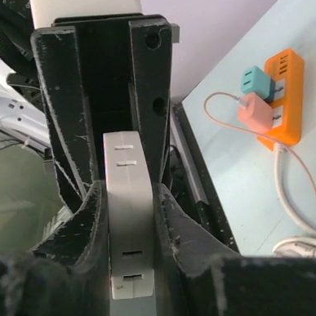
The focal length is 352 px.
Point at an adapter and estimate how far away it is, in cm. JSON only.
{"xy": [128, 230], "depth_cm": 12.4}
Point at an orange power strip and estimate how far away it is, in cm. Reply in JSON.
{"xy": [286, 90], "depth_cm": 49.0}
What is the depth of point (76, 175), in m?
0.171
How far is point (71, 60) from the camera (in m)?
0.171
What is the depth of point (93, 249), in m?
0.078
